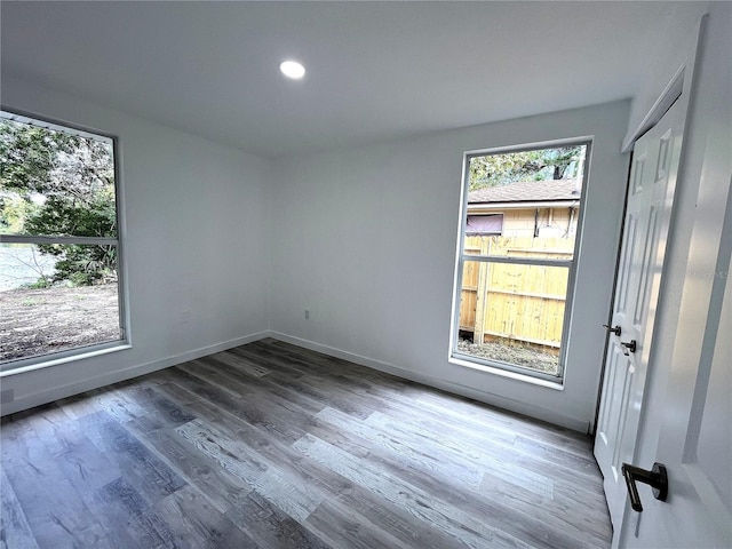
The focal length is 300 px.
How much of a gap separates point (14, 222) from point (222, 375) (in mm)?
1984

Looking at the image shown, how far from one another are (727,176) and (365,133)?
2683 millimetres

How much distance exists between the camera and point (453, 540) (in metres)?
1.41

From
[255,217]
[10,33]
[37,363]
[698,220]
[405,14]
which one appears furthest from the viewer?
[255,217]

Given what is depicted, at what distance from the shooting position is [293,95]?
217 cm

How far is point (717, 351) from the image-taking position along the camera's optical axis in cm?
50

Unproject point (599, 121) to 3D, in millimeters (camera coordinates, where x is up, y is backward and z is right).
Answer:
(1081, -2105, 1657)

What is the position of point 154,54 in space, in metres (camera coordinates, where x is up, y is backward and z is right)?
(1.29, -1.75, -1.24)

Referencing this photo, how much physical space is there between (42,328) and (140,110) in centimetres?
199

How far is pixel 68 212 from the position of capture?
2465 millimetres

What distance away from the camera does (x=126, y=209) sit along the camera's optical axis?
2.71 meters

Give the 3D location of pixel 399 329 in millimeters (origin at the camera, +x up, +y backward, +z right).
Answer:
(-581, -3113, 353)

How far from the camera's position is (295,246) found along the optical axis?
12.5 ft

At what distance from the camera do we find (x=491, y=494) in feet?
5.48

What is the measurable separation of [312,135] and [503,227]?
2023 millimetres

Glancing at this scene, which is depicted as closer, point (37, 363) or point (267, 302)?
point (37, 363)

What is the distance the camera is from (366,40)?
1567 millimetres

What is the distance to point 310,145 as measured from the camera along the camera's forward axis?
10.8 feet

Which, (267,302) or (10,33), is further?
(267,302)

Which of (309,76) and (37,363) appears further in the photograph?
(37,363)

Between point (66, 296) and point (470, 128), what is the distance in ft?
12.3

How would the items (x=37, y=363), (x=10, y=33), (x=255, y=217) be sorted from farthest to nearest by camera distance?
(x=255, y=217)
(x=37, y=363)
(x=10, y=33)

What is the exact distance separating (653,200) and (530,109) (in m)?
1.22
